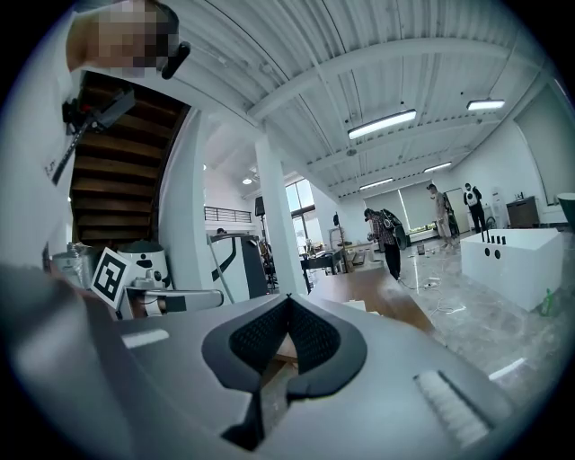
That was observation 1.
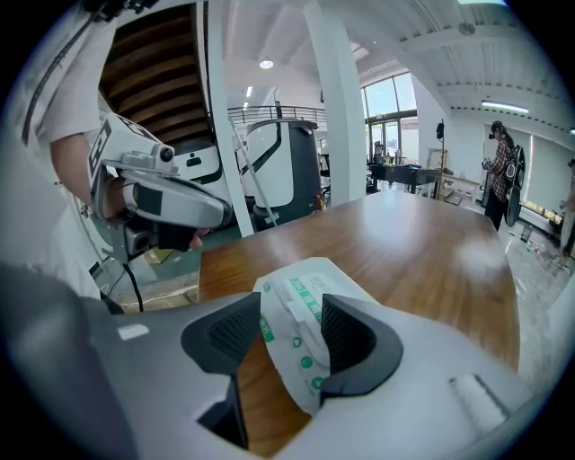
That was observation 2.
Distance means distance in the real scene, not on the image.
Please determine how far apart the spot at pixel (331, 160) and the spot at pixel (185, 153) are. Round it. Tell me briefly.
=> I get 146 cm.
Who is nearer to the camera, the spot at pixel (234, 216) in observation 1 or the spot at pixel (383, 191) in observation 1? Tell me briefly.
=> The spot at pixel (383, 191) in observation 1, I think.
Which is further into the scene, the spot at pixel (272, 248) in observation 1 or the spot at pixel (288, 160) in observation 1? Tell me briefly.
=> That would be the spot at pixel (288, 160) in observation 1.
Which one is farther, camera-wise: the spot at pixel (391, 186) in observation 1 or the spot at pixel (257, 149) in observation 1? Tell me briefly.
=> The spot at pixel (391, 186) in observation 1 lies farther out.
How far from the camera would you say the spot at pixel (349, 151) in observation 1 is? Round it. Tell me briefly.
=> That's 219 cm.
